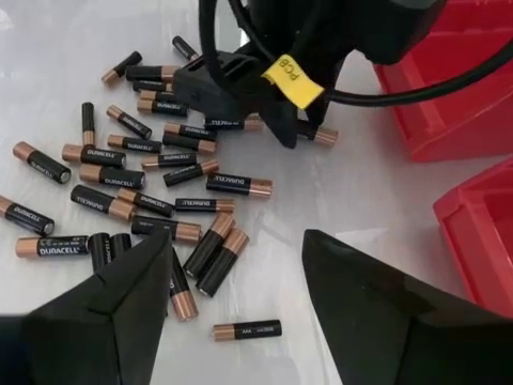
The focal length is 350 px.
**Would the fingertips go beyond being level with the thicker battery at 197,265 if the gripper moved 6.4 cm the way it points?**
no

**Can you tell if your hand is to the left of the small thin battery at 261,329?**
yes

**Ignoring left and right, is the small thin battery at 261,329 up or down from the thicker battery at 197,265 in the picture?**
down

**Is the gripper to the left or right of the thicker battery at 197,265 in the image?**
right

